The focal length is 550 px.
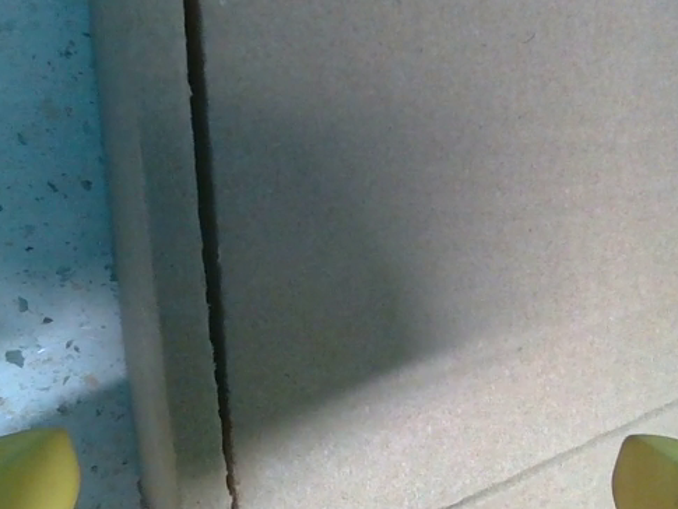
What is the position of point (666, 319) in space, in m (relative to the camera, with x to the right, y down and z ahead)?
(0.095, 0.019, 0.158)

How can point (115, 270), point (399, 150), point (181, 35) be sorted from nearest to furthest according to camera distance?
point (181, 35)
point (399, 150)
point (115, 270)

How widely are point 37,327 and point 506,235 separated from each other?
10.4 cm

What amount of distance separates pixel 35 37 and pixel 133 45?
0.049 metres

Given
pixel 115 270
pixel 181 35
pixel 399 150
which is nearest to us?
pixel 181 35

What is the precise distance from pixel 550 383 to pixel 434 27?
3.48 inches

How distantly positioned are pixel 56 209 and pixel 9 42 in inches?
1.34

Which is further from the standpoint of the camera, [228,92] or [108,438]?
[108,438]

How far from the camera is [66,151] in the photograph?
11.6 centimetres

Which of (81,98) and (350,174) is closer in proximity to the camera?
(350,174)

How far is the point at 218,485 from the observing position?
3.67 inches

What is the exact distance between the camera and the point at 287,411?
0.097 m

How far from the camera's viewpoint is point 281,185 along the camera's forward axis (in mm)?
90

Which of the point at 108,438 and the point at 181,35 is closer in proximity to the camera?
the point at 181,35

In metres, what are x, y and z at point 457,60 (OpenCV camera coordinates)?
(0.023, -0.037, 0.104)

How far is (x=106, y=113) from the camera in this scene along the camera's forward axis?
108 mm

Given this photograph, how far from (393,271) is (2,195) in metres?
0.082

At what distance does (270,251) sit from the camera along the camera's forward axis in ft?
0.297

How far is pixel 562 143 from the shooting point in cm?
12.2

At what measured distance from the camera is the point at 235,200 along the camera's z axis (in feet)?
0.283

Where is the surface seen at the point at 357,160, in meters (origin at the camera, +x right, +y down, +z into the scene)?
(0.003, -0.017, 0.096)

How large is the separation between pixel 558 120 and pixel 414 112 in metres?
0.040

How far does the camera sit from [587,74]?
4.85 inches
